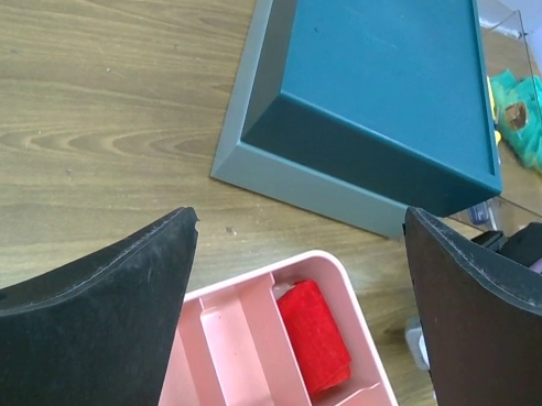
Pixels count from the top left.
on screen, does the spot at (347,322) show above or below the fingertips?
below
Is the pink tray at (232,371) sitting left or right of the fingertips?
left
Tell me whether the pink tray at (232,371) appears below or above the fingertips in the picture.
below
